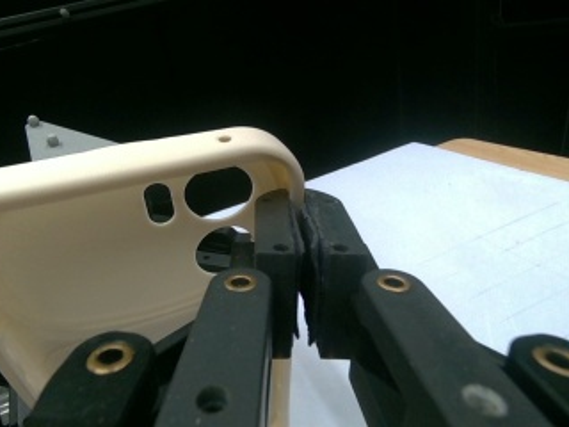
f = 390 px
What's the depth of the spot at pixel (418,93) in this frame? Answer: It's about 1474 mm away.
Using depth, how far is the spot at pixel (534,306) from the spot at pixel (557,214)? Answer: My estimate is 148 mm.
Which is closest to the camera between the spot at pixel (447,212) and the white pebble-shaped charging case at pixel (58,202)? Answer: I don't see any white pebble-shaped charging case in this image.
